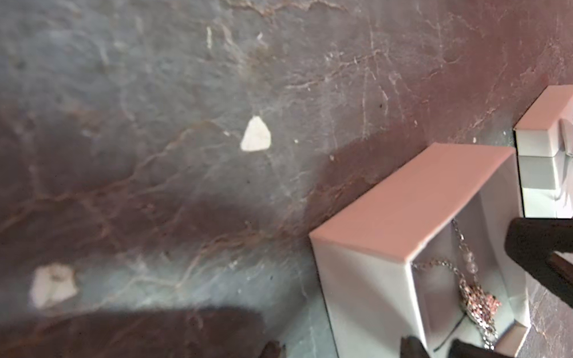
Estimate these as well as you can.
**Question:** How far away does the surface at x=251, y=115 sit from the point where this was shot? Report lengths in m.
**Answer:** 0.10 m

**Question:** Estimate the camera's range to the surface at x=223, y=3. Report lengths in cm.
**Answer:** 9 cm

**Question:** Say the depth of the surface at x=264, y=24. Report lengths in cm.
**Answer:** 10 cm

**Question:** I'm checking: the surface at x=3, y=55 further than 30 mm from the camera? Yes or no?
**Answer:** yes

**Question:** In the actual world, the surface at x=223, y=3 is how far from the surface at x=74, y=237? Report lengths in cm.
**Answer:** 5 cm

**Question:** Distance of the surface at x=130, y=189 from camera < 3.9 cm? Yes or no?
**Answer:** no

